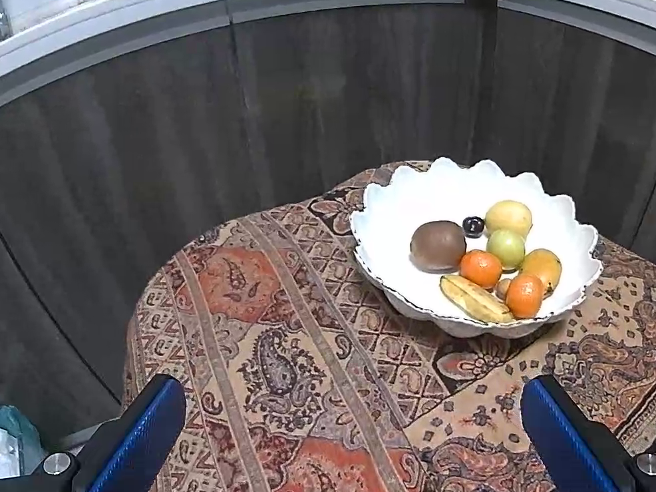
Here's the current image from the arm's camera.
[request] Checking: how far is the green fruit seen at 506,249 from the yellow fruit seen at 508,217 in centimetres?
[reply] 5.0 cm
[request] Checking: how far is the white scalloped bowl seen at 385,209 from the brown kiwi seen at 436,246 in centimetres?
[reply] 8.8 cm
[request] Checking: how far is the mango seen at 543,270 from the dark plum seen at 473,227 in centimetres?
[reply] 11.7 cm
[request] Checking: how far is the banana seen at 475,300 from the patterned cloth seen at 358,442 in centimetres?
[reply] 18.1 cm
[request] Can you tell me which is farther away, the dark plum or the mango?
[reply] The dark plum
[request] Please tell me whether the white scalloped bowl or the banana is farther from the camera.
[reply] The white scalloped bowl
